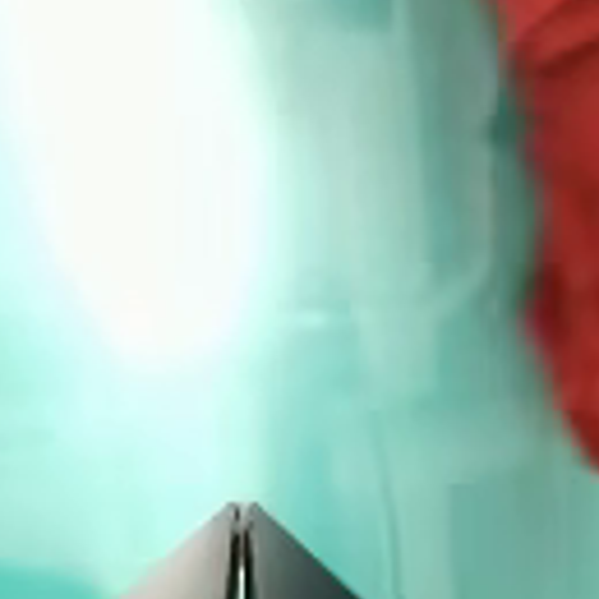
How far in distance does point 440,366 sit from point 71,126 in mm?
151

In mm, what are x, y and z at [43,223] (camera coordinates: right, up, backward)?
(-86, 26, -371)

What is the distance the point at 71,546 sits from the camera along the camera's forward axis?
42.7 cm

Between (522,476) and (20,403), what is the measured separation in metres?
0.19

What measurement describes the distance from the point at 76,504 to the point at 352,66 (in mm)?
195

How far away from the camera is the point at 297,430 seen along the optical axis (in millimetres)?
404

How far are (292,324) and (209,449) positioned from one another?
0.06 meters

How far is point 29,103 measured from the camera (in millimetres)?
354

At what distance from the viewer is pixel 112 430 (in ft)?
1.33

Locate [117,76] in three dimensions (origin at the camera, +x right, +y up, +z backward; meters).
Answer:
(-0.058, 0.071, -0.351)

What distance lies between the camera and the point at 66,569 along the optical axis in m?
0.43

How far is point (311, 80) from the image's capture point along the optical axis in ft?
1.16

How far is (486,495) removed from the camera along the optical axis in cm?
41.5

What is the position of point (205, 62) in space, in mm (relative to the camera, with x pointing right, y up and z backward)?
(-30, 75, -351)

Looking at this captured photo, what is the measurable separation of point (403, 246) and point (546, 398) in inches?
3.14

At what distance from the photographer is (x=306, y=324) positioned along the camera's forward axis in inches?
15.18

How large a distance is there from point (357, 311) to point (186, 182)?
74 mm

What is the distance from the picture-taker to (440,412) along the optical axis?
0.40 meters
